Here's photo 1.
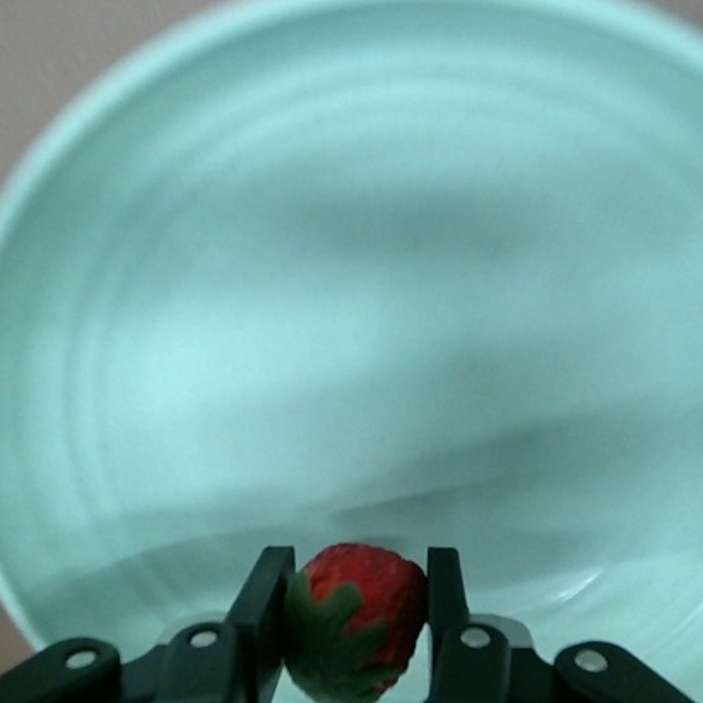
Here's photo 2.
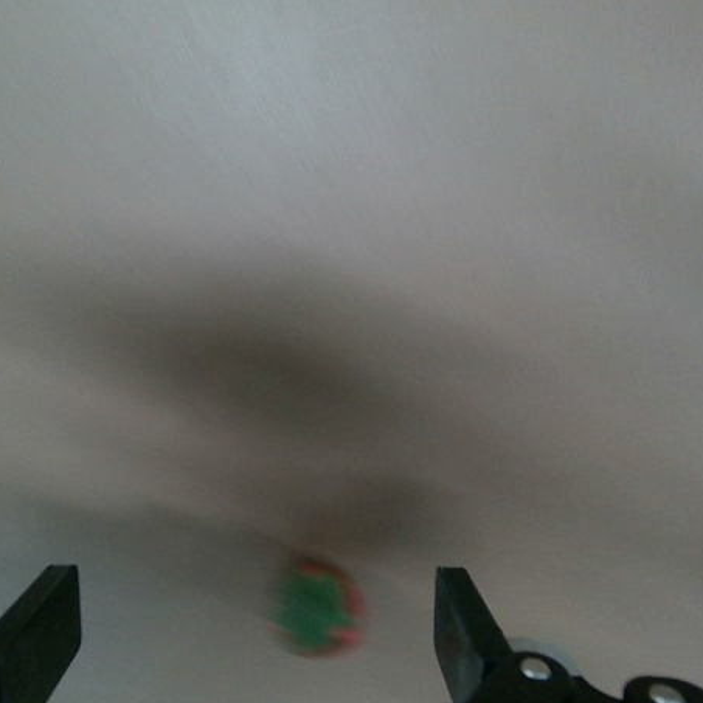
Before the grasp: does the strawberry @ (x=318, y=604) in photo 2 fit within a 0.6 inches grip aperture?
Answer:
No
